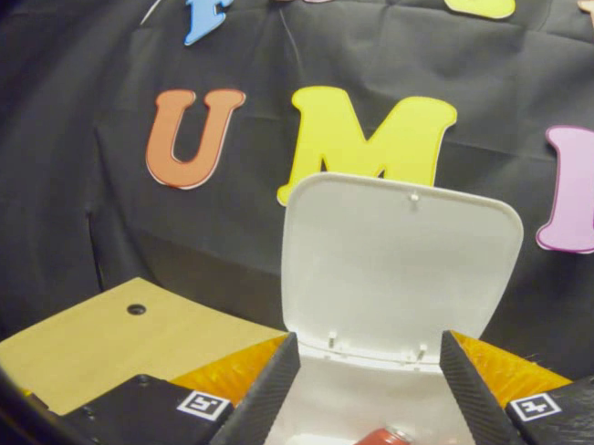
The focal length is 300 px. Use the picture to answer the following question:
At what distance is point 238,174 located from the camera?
0.672 m

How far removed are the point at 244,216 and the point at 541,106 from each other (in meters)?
0.722

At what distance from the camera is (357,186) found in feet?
0.677

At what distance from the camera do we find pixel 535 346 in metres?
0.479

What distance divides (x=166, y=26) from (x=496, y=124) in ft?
3.552

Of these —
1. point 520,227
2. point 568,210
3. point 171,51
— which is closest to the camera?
point 520,227

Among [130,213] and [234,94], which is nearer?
[234,94]

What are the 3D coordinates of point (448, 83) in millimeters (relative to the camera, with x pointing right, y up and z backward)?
(294, 329, -477)

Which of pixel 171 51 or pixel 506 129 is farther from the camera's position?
pixel 171 51

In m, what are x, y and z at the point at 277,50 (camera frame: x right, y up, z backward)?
(-0.077, 0.469, -0.603)

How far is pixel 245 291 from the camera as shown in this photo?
0.721 meters

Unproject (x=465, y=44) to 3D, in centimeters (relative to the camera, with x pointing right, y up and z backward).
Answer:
(33.7, 44.8, -44.2)

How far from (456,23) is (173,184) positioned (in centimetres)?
83.8

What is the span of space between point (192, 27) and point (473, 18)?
0.814 m

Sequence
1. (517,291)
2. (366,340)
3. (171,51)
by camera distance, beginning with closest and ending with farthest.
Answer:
(366,340) → (517,291) → (171,51)

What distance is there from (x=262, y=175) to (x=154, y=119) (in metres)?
0.437

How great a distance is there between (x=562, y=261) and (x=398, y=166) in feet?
1.414

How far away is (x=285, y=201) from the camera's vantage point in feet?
2.114

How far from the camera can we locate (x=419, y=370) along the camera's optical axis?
232 millimetres

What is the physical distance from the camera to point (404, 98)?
1.687 feet

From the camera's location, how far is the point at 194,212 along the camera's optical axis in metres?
0.729

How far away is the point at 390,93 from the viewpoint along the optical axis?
1.715 feet

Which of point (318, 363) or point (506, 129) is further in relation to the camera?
point (506, 129)
